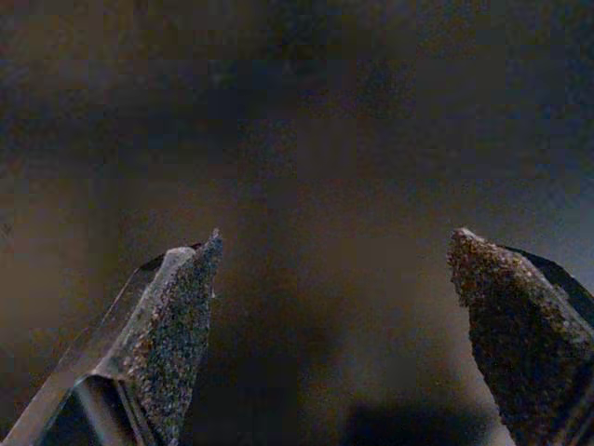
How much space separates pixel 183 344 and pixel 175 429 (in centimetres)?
1.6

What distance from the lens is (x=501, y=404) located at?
82 mm

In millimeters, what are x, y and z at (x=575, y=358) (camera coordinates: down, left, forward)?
(22, -46, 63)

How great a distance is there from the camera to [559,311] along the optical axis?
6.7 cm

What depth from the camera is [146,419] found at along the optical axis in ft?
0.219

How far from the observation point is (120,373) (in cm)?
6.0

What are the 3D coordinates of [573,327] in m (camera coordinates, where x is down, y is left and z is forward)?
(0.018, -0.047, 0.064)

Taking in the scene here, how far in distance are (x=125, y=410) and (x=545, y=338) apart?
7.4 centimetres

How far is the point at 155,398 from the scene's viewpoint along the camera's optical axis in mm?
69

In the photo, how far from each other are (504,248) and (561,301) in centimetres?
1.8

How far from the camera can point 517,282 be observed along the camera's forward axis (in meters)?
0.075

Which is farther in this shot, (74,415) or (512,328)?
(512,328)

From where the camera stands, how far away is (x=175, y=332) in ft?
0.251

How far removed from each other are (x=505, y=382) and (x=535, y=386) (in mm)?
11

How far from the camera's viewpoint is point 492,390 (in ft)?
0.281

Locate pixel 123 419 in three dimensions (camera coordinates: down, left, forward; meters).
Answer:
(0.032, 0.029, 0.062)

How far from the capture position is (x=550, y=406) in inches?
2.63

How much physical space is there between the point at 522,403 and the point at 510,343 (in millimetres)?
11

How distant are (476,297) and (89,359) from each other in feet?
0.273
